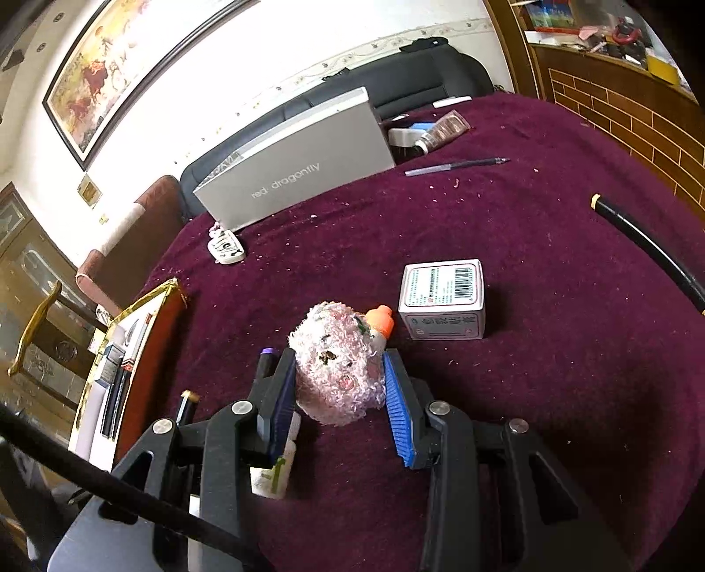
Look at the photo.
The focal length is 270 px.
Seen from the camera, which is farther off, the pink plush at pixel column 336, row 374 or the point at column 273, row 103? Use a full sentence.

Of the two, the pink plush at pixel column 336, row 374 and the point at column 273, row 103, the farther is the point at column 273, row 103.

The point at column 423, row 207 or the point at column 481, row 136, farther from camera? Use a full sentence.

Of the point at column 423, row 207 and the point at column 481, row 136, the camera is farther from the point at column 481, row 136.

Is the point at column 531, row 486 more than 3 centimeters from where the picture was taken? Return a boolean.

true

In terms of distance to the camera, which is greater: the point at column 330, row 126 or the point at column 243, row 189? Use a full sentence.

Of the point at column 330, row 126 and the point at column 243, row 189, the camera is farther from the point at column 243, row 189.

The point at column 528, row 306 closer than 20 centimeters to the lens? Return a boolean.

true

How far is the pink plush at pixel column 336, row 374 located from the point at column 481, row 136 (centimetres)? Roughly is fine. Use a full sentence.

As the crow flies, the pink plush at pixel column 336, row 374 to the point at column 481, row 136 is 36 centimeters.

